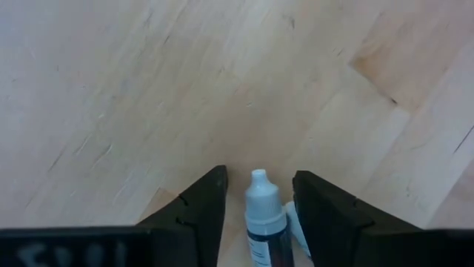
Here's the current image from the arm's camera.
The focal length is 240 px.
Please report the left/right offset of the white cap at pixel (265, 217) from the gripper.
right by 0.001 m
